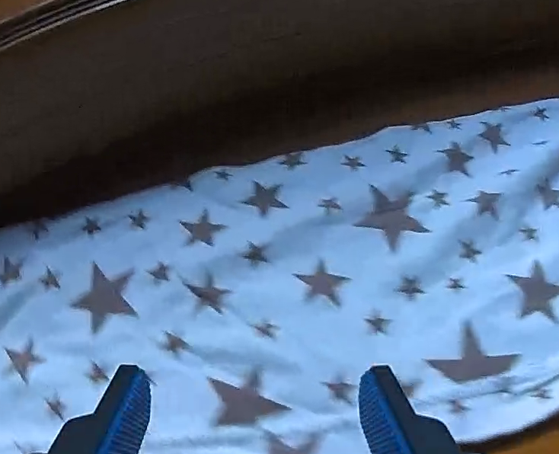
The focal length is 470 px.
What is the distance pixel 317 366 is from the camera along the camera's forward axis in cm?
17.7

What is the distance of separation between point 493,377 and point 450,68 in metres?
0.222

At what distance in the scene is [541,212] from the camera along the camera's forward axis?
21.4 centimetres

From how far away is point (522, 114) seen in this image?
255 millimetres

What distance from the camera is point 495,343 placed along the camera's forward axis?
17.5 cm

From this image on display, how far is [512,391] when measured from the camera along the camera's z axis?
0.524 feet

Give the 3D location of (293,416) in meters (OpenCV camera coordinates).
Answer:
(0.006, 0.071, 0.165)

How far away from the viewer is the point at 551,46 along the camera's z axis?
32.5cm

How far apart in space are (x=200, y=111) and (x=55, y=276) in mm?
129

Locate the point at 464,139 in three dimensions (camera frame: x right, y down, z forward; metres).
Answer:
(0.103, -0.049, 0.244)

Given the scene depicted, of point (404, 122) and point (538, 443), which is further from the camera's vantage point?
point (404, 122)

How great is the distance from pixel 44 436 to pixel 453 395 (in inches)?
6.48

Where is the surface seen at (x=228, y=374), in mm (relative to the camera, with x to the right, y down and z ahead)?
(-20, 58, 177)

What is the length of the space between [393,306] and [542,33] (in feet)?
0.953

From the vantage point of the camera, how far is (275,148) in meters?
0.261

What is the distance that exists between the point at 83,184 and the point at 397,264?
18.1 centimetres

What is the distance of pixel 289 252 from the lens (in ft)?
0.686

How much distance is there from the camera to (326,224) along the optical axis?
0.216 metres

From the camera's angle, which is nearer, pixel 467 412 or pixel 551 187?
pixel 467 412

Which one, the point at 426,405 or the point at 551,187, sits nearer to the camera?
the point at 426,405

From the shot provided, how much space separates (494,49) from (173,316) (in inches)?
11.79
